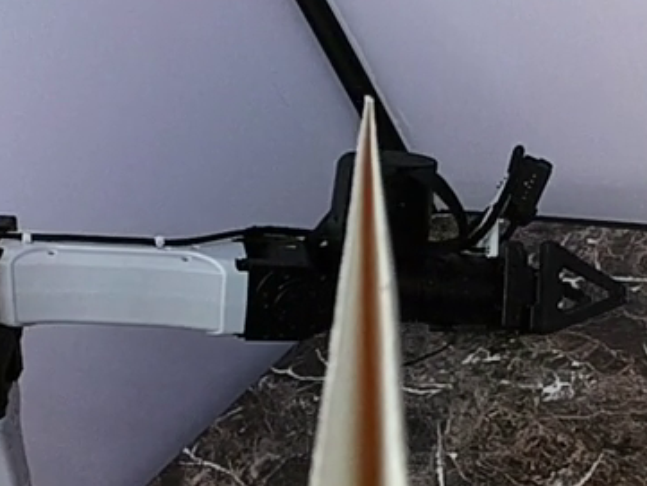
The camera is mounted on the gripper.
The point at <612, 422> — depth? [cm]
about 46.4 cm
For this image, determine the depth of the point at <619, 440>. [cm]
about 44.6 cm
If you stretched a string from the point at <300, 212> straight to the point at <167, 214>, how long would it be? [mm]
about 201 mm
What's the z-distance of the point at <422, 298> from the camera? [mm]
about 431 mm
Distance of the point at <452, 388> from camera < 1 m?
yes
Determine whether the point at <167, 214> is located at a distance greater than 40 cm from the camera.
yes
